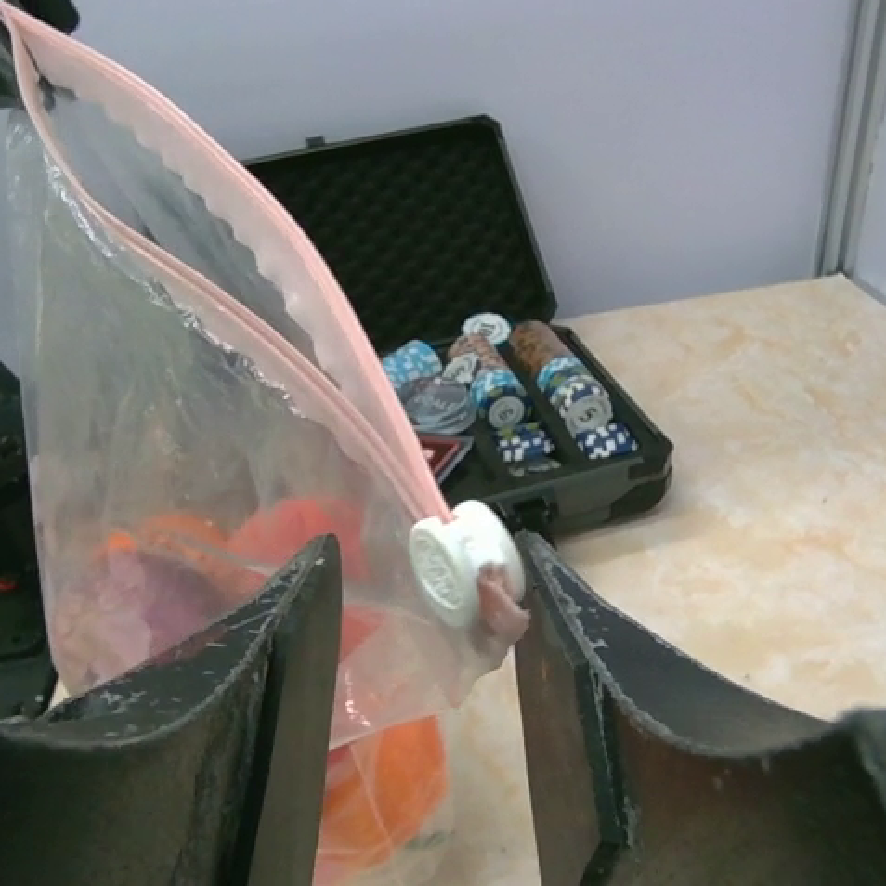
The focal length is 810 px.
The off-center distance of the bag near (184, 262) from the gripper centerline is 0.058 metres left.
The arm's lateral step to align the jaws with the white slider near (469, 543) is 0.007 metres right.
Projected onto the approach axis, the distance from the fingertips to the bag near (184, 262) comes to 0.073 metres.
